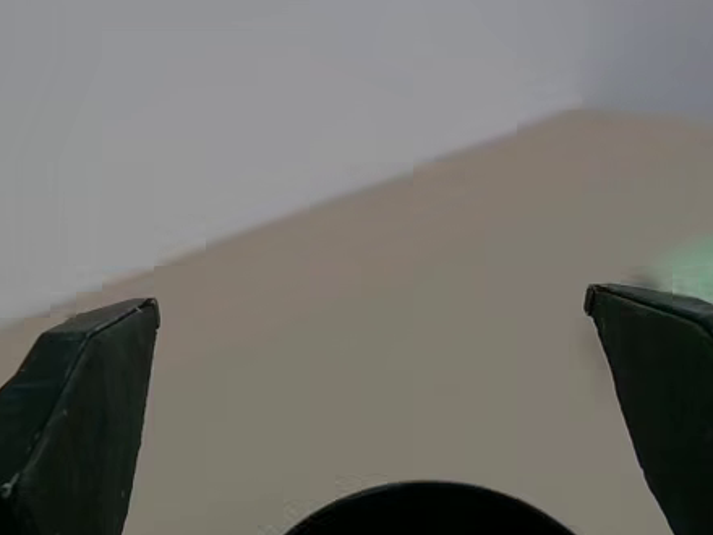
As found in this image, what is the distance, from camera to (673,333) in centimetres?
8.4

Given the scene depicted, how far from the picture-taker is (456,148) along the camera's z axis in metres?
0.771

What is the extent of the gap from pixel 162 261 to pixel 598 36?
626 mm

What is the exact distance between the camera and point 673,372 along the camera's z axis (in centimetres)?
8.5

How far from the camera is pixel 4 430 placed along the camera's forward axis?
62 millimetres

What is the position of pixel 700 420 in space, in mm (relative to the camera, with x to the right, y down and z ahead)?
(41, 18, 79)

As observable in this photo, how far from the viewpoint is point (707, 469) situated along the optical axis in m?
0.078

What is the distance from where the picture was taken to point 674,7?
0.881m

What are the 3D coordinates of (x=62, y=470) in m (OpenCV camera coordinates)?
(-0.030, 0.021, 0.064)

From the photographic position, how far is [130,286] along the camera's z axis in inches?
21.96

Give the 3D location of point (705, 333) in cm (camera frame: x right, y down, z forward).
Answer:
(4.1, 0.8, 7.8)

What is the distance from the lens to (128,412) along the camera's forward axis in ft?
0.289

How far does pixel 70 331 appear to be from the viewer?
0.078 metres
